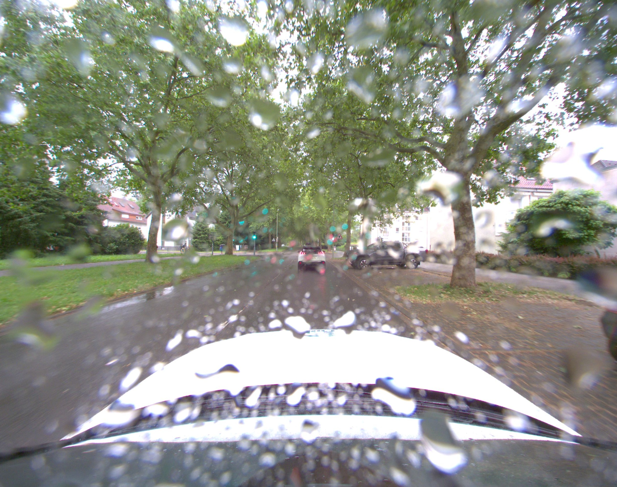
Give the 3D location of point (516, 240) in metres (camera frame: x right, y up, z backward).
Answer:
(14.49, 0.12, -16.43)

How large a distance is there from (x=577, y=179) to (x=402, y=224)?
4378cm

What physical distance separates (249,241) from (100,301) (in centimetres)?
6276

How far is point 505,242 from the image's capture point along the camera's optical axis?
1782 centimetres

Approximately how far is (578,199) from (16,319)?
20732 millimetres

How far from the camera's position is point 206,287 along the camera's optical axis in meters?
8.32

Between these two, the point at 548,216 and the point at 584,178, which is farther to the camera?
the point at 584,178

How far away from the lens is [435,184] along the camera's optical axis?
13044 millimetres

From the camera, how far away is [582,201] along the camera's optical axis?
11.6 m

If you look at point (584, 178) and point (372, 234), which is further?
point (372, 234)

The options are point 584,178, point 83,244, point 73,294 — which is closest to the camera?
point 73,294

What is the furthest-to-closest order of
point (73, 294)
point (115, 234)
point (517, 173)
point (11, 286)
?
point (115, 234) → point (517, 173) → point (11, 286) → point (73, 294)

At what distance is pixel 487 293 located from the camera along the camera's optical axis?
21.1ft

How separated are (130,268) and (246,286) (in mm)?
7346

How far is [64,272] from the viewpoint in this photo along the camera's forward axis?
9.98 meters

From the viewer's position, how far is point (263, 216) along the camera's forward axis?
56.6 meters

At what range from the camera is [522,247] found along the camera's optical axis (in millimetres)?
15993

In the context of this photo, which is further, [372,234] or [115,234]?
[372,234]

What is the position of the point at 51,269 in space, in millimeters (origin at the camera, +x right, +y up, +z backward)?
(-13031, -1333, -11490)

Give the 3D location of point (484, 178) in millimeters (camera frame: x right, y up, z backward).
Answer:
(7614, 2782, -10236)

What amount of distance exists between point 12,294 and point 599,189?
27.2 m

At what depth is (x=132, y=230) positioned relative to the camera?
2976 cm

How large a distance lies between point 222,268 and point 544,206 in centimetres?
1898
